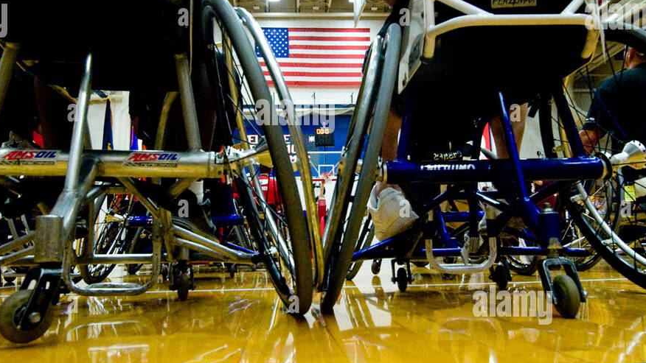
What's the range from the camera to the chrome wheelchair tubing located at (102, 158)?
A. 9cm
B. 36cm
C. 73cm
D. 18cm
C
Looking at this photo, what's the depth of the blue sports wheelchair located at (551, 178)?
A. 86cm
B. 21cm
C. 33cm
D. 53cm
A
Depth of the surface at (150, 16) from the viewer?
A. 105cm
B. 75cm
B
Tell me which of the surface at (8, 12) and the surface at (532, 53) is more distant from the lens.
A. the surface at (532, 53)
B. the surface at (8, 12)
A
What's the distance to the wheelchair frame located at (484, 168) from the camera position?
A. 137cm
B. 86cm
B
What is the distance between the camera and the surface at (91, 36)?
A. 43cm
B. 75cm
B
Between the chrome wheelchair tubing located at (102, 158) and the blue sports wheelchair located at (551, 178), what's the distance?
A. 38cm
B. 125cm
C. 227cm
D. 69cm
D
